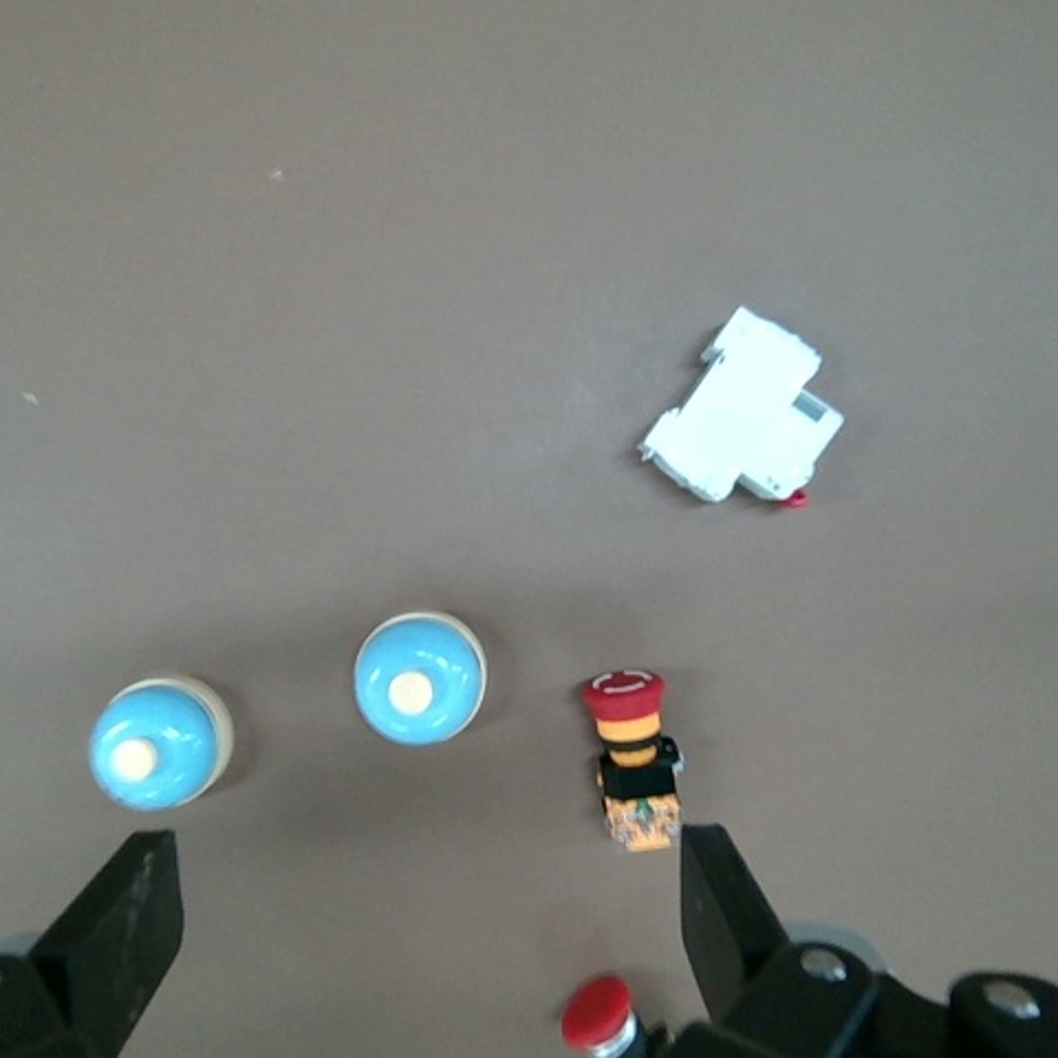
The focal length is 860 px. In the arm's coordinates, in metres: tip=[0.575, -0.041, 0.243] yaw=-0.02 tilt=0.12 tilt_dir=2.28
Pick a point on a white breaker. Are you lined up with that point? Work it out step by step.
White breaker: at (743, 406)
Going straight down, the gripper lands at: (502, 641)
Error right in the image ≈ 0.109 m
Error up in the image ≈ 0.109 m
Image right, in the arm's axes = (cos(yaw), sin(yaw)) = (cos(-0.02), sin(-0.02)) = (1.000, -0.020)
Image up, in the arm's axes = (-sin(yaw), cos(yaw)) = (0.020, 1.000)
Move = error right × image right + error up × image up = 0.109 × (1.000, -0.020) + 0.109 × (0.020, 1.000) = (0.111, 0.107) m
Goal = tip + move = (0.575, -0.041) + (0.111, 0.107) = (0.686, 0.066) m
Length of the move = √(0.111² + 0.107²) = 0.154 m
Lined up (within 0.02 m)? 0.154 ≥ 0.02, so no
